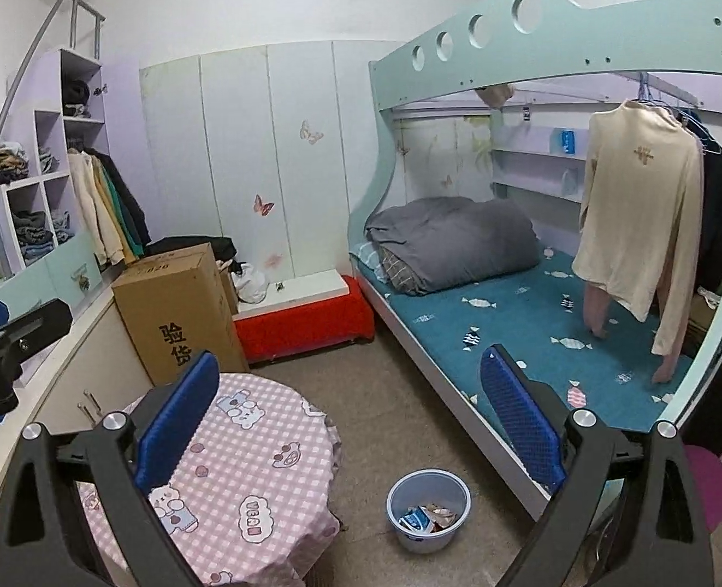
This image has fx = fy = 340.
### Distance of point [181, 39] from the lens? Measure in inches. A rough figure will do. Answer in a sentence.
In camera coordinates, point [181, 39] has a depth of 52 inches.

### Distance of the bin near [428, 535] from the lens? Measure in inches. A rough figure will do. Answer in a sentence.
In camera coordinates, the bin near [428, 535] has a depth of 29 inches.

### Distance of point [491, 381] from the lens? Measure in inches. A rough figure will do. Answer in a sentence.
In camera coordinates, point [491, 381] has a depth of 4 inches.

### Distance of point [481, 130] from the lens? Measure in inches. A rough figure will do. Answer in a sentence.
In camera coordinates, point [481, 130] has a depth of 82 inches.

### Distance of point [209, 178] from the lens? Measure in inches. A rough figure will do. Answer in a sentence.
In camera coordinates, point [209, 178] has a depth of 68 inches.

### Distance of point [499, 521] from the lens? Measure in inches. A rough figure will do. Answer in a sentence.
In camera coordinates, point [499, 521] has a depth of 37 inches.

